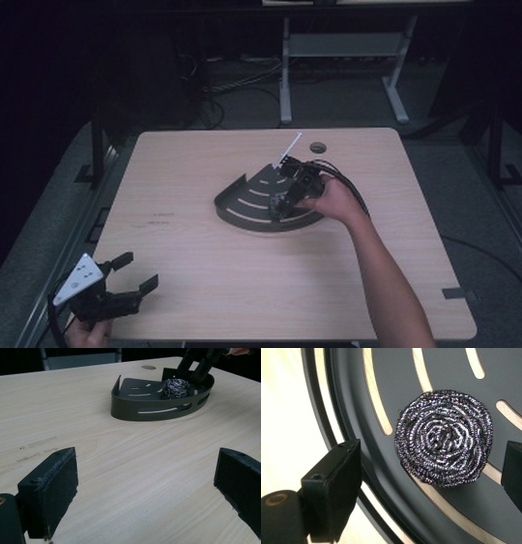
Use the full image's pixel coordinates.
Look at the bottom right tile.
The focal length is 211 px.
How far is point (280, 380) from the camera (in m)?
0.178
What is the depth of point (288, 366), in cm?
17.8
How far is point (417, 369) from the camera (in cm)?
16.3
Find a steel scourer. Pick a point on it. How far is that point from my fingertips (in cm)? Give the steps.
Where the fingertips would meet: at (427, 449), depth ≈ 11.2 cm
Steel scourer: at (443, 445), depth ≈ 11.6 cm
Ahead = object depth - fingertip depth = 11.6 - 11.2 = 0.4 cm
Right of the fingertips ≈ 0.9 cm
Down from the fingertips ≈ -0.2 cm
Total distance = sqrt(ahead^2 + right^2 + down^2) = sqrt(0.4^2 + 0.9^2 + (-0.2)^2) = 1.0 cm
